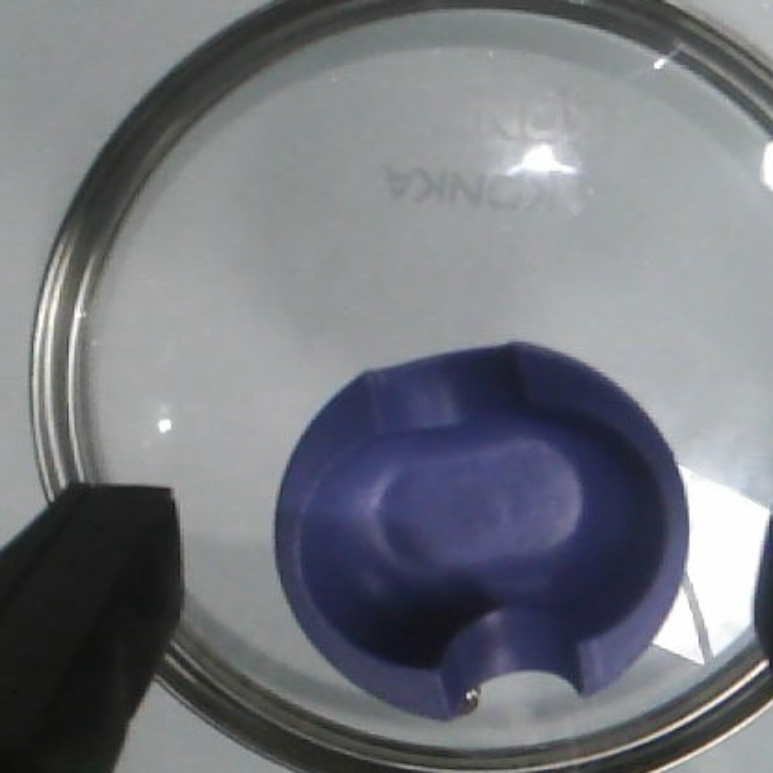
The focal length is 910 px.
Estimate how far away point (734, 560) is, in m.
0.201
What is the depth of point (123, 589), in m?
0.087
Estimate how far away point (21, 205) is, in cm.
18.5
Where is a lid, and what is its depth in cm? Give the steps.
Position in the image: (422, 158)
Endpoints: (227, 730), (711, 25)
Span in pixels = sqrt((711 - 227)**2 + (730 - 25)**2) = 855 px
Real span ~ 17.7 cm
Distance from the camera = focal length * real span / span in pixels = 910 * 17.7 / 855 = 18.8 cm
